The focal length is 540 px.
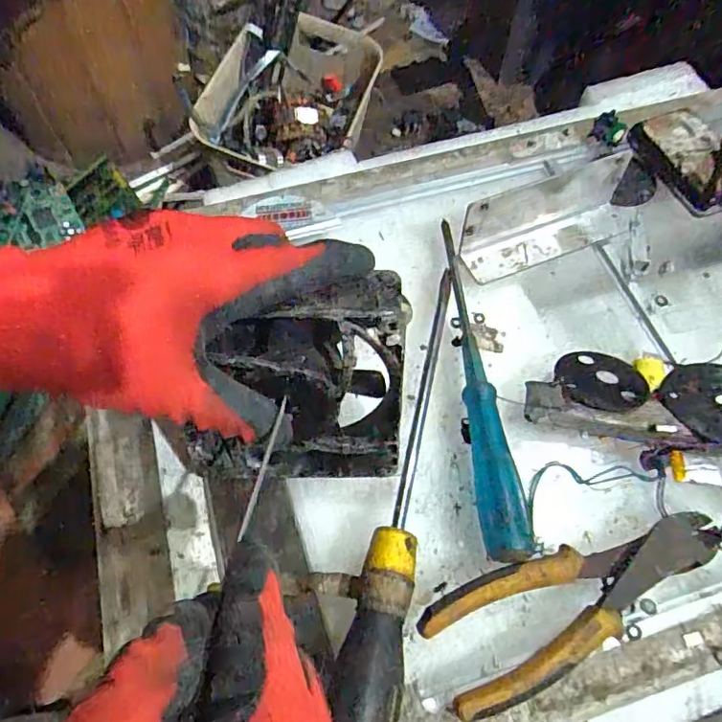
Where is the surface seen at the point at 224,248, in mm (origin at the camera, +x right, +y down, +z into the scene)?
(-58, -48, 228)

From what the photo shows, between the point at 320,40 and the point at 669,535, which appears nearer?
the point at 669,535

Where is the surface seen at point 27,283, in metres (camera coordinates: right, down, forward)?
(-0.128, -0.030, 0.207)

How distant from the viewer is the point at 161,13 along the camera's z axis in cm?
72.4

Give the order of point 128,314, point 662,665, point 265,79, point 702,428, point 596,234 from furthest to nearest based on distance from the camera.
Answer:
point 265,79 → point 596,234 → point 702,428 → point 662,665 → point 128,314

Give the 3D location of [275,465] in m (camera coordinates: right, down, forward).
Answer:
(-0.051, 0.062, 0.319)

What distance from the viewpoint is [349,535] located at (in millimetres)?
330

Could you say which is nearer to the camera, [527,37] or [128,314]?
[128,314]

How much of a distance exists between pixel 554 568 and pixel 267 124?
26.51 inches

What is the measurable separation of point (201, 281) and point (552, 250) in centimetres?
28.9

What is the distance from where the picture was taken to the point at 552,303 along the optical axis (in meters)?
0.393

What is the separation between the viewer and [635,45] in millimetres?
901

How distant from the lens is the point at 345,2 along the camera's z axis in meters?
1.107

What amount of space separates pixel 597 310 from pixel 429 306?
0.394ft

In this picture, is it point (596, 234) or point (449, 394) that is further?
point (596, 234)

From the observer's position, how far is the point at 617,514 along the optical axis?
32.2 centimetres

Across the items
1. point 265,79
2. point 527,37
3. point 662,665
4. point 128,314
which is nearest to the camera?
point 128,314

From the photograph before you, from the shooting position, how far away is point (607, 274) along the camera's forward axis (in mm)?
403

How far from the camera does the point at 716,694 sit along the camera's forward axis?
0.293 m

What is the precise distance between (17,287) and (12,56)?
62.9 cm

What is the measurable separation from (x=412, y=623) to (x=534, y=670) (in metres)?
0.065

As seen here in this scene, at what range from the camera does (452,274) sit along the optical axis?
15.84 inches

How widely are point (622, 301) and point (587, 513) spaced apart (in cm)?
16.1
